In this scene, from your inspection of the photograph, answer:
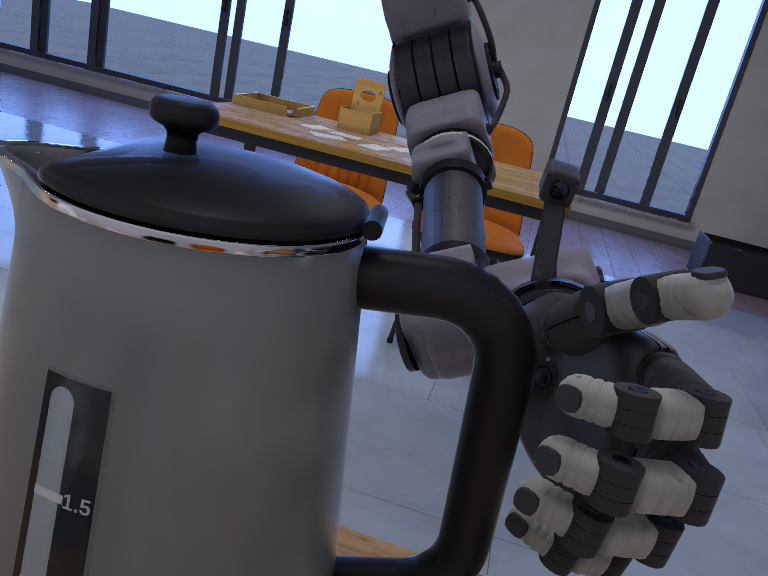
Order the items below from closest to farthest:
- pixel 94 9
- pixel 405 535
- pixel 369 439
pixel 405 535 < pixel 369 439 < pixel 94 9

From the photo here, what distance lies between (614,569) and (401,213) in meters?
4.670

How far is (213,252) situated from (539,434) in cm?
17.9

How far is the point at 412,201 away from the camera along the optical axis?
57.9 cm

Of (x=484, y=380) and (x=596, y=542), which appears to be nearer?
(x=596, y=542)

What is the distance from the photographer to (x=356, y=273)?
25.3 centimetres

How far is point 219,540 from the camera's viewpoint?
0.771 feet

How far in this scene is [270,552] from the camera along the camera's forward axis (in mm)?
249

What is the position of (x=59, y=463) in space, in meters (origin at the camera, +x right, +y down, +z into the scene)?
(-0.101, 0.055, 0.223)

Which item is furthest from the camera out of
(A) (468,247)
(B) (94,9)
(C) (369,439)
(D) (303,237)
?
(B) (94,9)

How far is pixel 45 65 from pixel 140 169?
24.857 ft

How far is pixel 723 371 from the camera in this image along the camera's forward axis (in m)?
3.262

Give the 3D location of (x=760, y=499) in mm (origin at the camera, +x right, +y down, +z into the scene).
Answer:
(1165, 655, 2211)

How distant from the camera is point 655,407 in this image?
21.1 cm

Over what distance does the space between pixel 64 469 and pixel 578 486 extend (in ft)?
0.519

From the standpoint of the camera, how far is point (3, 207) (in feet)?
10.587

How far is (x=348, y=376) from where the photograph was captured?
26.7 centimetres

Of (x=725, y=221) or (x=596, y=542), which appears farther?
(x=725, y=221)

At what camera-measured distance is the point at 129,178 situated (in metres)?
0.217

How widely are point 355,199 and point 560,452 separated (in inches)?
4.56

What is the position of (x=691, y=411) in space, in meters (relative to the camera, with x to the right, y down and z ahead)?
(0.093, 0.037, 0.216)

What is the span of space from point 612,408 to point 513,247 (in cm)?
241.7

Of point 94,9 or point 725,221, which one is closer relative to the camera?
point 725,221
